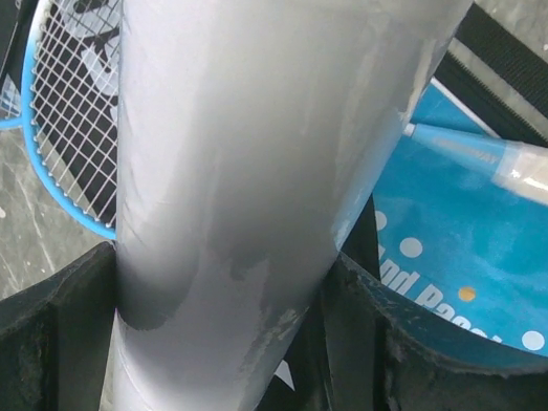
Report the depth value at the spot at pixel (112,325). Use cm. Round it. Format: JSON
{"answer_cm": 13}
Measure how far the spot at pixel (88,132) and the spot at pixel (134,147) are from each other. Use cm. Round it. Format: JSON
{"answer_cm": 23}
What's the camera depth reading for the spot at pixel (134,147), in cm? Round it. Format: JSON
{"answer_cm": 9}
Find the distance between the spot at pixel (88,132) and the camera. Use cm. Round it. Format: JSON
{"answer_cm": 29}
